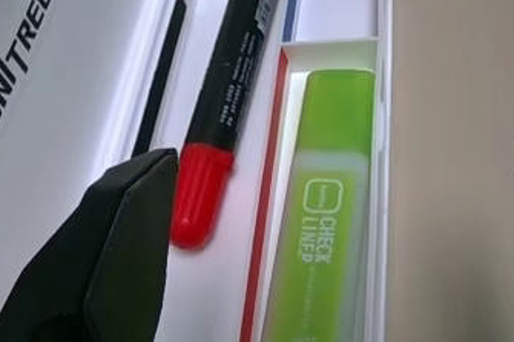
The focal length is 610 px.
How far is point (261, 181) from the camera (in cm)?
19.7
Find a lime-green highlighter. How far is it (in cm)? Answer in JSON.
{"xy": [313, 313], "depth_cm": 16.5}
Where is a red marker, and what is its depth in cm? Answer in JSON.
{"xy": [229, 80], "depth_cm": 21.2}
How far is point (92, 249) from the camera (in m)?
0.086
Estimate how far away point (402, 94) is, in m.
0.217
